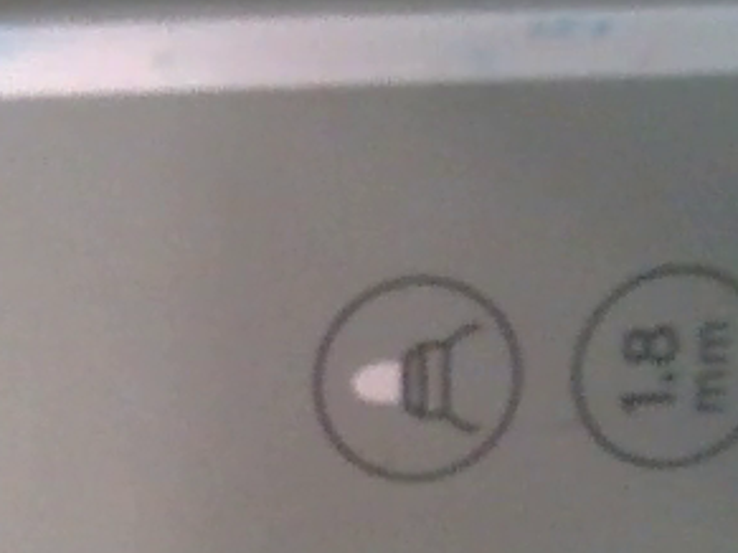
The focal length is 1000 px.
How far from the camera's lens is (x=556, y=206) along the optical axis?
3.9 centimetres

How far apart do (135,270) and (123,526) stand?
0.01 metres

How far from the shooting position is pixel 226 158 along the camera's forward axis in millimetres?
37

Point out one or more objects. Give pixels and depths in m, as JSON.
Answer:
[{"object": "box", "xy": [226, 409], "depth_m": 0.038}]

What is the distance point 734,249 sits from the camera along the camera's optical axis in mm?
41

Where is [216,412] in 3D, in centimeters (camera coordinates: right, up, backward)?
(-0.6, -0.5, -3.8)

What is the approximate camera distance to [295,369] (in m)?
0.04

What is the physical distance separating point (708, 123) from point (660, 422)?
12 mm

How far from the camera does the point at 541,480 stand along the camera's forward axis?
0.137 ft

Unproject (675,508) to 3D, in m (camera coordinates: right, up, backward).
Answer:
(0.013, -0.010, -0.043)

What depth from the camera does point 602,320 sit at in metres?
0.04

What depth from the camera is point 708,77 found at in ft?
0.13

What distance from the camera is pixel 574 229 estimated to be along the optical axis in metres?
0.04
